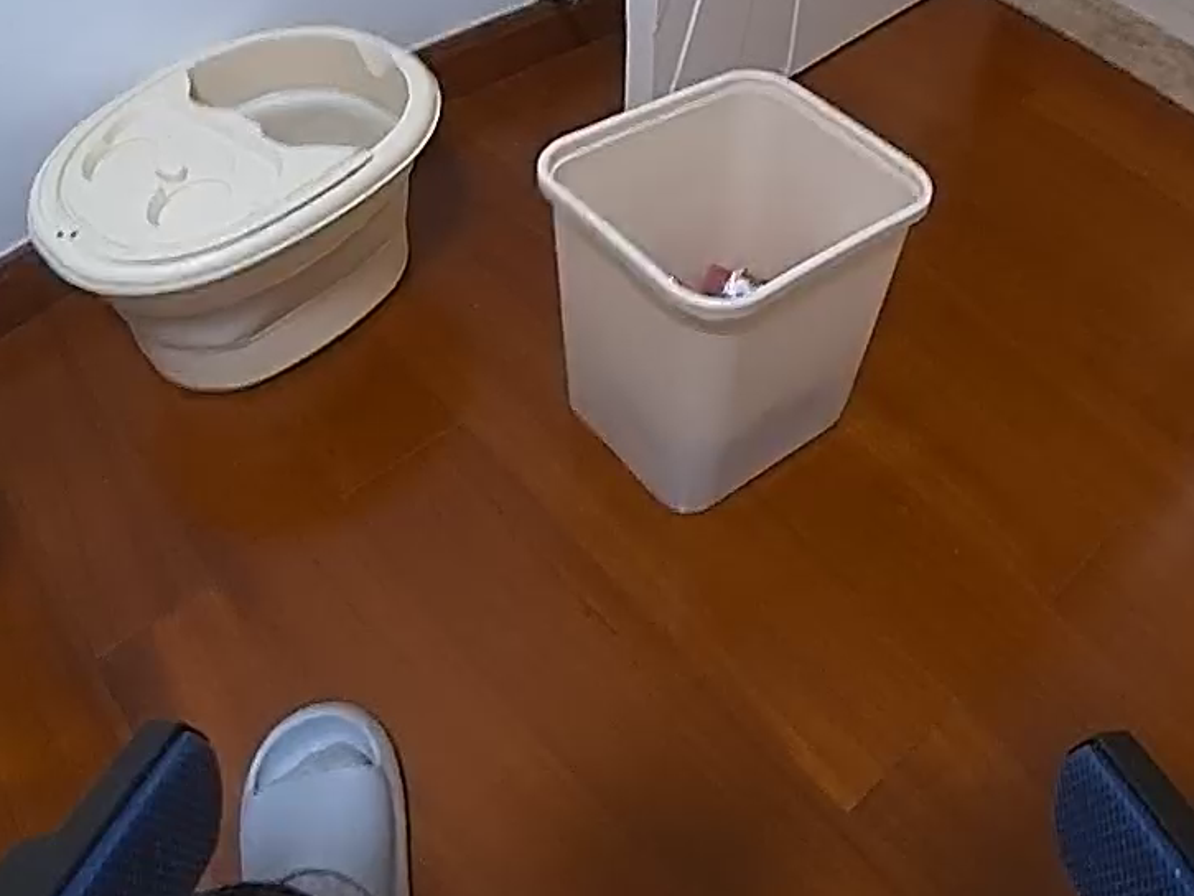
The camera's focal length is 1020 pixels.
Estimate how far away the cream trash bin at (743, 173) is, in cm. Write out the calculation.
Real size ≈ 30.9 cm
Opposite edges: (566, 367), (896, 150)
Apparent size = √((896 − 566)² + (367 − 150)²) = 395 px
Distance from the camera = focal length × real size ÷ apparent size = 1020 × 30.9 ÷ 395 = 79.8 cm
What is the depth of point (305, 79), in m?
0.952
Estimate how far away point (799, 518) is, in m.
0.829
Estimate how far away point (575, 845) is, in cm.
65.8
